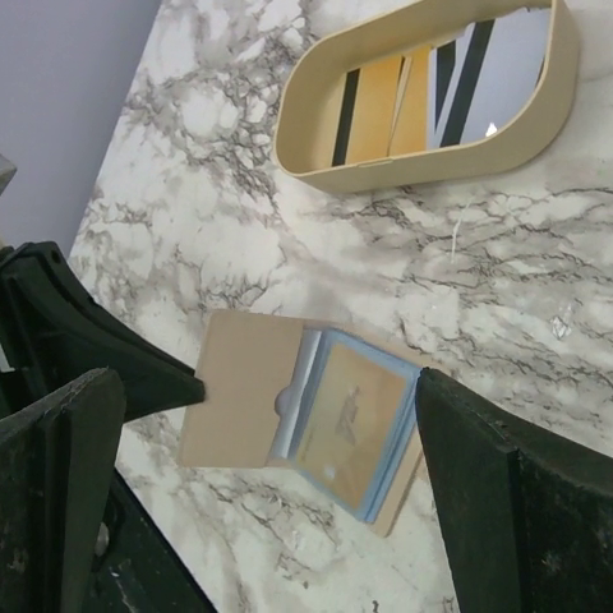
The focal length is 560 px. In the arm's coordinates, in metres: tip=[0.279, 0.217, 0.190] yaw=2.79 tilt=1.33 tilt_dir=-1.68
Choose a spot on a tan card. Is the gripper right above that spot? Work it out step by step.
Tan card: at (360, 390)
Where the gripper would land: (531, 440)
Error right in the picture: about -0.094 m
Error up in the picture: about 0.038 m
Picture right, in the arm's axes = (cos(yaw), sin(yaw)) = (cos(2.79), sin(2.79)) = (-0.939, 0.344)
Picture up, in the arm's axes = (-sin(yaw), cos(yaw)) = (-0.344, -0.939)
Move = error right * picture right + error up * picture up = -0.094 * (-0.939, 0.344) + 0.038 * (-0.344, -0.939) = (0.075, -0.068) m
Target = tip + move = (0.279, 0.217) + (0.075, -0.068) = (0.354, 0.149) m
Distance to move = sqrt(0.075^2 + (-0.068)^2) = 0.101 m
Lined up (within 0.02 m)? 0.101 >= 0.02, so no
